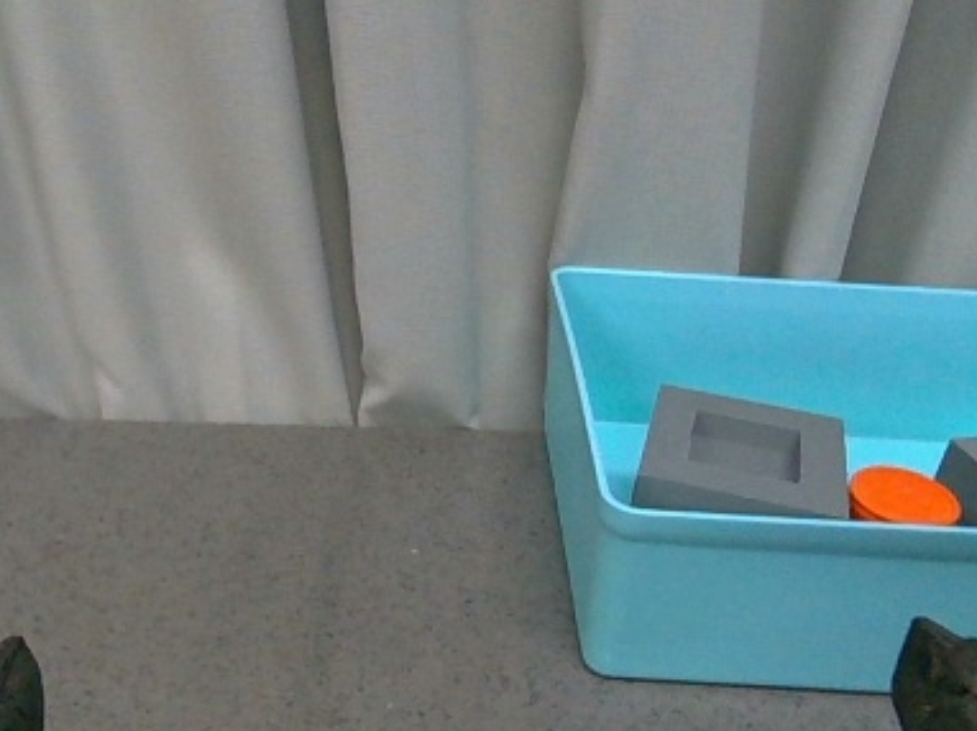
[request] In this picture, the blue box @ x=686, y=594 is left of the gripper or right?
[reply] right
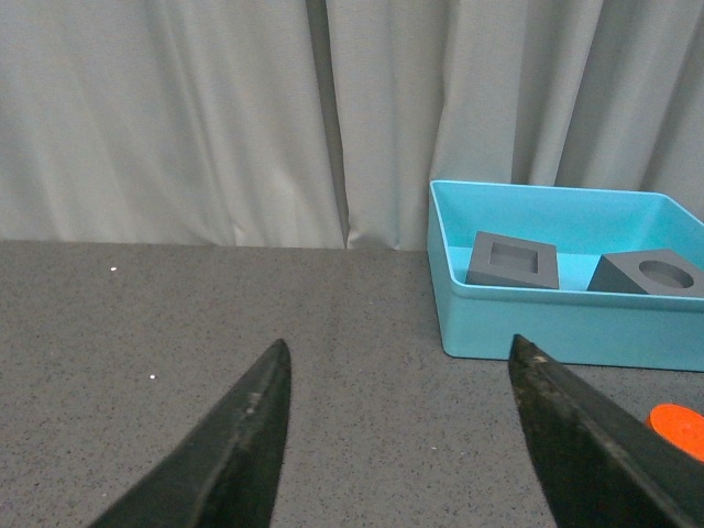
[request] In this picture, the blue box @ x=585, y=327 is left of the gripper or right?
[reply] right
